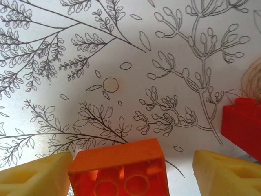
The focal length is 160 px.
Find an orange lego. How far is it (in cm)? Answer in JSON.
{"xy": [119, 169], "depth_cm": 8.4}
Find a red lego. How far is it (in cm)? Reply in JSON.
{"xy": [242, 126], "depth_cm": 8.6}
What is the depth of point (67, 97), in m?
0.09
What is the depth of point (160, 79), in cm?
9.2
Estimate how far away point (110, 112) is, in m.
0.10
